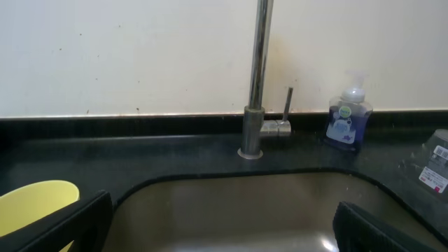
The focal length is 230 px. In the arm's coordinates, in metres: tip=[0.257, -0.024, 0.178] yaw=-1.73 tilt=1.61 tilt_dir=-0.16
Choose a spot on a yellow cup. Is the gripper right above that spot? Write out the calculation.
Yellow cup: at (35, 205)
Where the gripper would land: below the image
Error right in the image: about -0.199 m
Error up in the image: about 0.100 m
Image right, in the arm's axes = (cos(yaw), sin(yaw)) = (cos(-1.73), sin(-1.73)) = (-0.159, -0.987)
Image up, in the arm's axes = (-sin(yaw), cos(yaw)) = (0.987, -0.159)
Move = error right * image right + error up * image up = -0.199 * (-0.159, -0.987) + 0.100 * (0.987, -0.159) = (0.130, 0.181) m
Target = tip + move = (0.257, -0.024) + (0.130, 0.181) = (0.387, 0.157) m
Distance to move = sqrt(0.130^2 + 0.181^2) = 0.223 m
Lined up (within 0.02 m)? 0.223 >= 0.02, so no
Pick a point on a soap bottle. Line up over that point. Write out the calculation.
Soap bottle: at (348, 120)
Where the gripper would land: below the image
Error right in the image: about 0.240 m
Error up in the image: about 0.348 m
Image right, in the arm's axes = (cos(yaw), sin(yaw)) = (cos(-1.73), sin(-1.73)) = (-0.159, -0.987)
Image up, in the arm's axes = (-sin(yaw), cos(yaw)) = (0.987, -0.159)
Move = error right * image right + error up * image up = 0.240 * (-0.159, -0.987) + 0.348 * (0.987, -0.159) = (0.305, -0.292) m
Target = tip + move = (0.257, -0.024) + (0.305, -0.292) = (0.562, -0.316) m
Distance to move = sqrt(0.305^2 + (-0.292)^2) = 0.422 m
Lined up to begin with (within 0.02 m)? 0.422 >= 0.02, so no
